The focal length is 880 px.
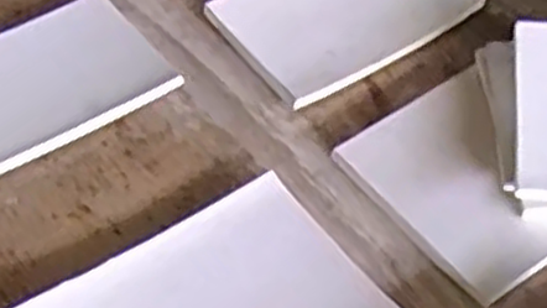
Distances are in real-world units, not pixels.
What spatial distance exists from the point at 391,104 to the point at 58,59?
0.371 m

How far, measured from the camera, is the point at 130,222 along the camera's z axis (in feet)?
2.840

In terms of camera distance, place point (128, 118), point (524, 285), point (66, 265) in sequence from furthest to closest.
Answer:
point (128, 118)
point (66, 265)
point (524, 285)

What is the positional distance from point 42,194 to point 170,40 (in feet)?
0.742

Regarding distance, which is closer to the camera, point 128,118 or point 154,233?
point 154,233

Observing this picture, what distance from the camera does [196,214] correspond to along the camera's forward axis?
822 millimetres

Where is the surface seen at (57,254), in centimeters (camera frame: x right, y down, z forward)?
(-19.9, 9.2, 84.4)

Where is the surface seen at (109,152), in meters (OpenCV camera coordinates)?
(-0.166, -0.002, 0.914)

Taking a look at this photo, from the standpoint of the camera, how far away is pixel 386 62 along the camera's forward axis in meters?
0.949

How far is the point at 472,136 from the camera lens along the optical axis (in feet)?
2.766

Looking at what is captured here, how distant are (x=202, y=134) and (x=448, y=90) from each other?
0.844 ft

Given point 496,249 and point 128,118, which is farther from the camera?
point 128,118

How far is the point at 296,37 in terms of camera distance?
983mm

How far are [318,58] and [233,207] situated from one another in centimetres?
22.4

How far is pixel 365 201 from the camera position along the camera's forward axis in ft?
2.802

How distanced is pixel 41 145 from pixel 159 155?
0.387 ft

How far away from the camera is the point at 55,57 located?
3.251 feet

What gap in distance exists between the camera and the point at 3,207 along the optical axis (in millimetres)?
874

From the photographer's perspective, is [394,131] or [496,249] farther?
[394,131]

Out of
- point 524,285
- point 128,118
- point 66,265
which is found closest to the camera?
point 524,285

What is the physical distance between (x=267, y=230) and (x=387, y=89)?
9.10 inches

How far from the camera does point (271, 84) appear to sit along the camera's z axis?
0.937 meters

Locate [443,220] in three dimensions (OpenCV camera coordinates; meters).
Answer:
(0.154, 0.061, 0.792)
